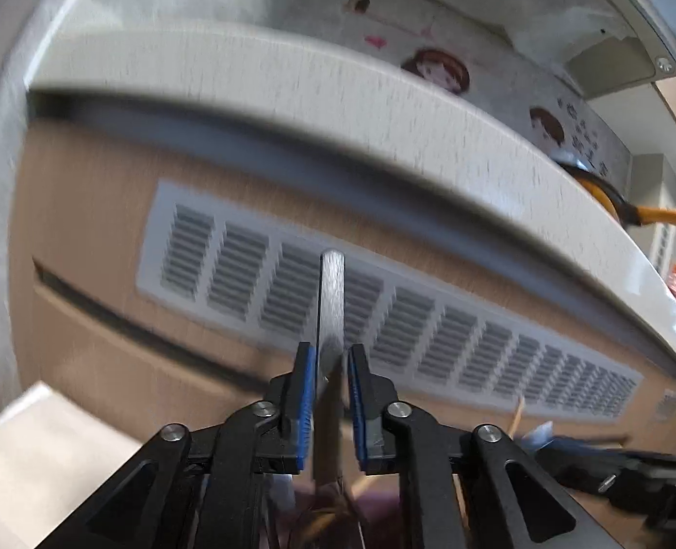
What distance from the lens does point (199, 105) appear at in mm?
137

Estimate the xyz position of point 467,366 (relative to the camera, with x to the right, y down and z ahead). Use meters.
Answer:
(0.096, 0.068, 0.199)

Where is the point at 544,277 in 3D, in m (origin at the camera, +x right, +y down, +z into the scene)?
(0.159, 0.002, 0.190)

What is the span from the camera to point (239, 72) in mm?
130

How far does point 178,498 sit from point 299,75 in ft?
0.588

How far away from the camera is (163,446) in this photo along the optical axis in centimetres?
5.5

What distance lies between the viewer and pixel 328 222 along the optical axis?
0.175 metres

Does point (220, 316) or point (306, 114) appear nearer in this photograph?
point (306, 114)

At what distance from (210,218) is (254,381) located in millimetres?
116

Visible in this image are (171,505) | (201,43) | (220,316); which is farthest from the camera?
(220,316)

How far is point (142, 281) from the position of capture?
175mm

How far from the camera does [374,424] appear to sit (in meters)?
0.074

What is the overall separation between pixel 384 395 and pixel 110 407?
26.7 cm

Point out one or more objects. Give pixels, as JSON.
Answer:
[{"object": "pan", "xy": [618, 196]}]

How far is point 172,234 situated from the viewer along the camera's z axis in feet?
0.559

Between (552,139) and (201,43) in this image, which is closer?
(201,43)

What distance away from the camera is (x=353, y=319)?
187 millimetres
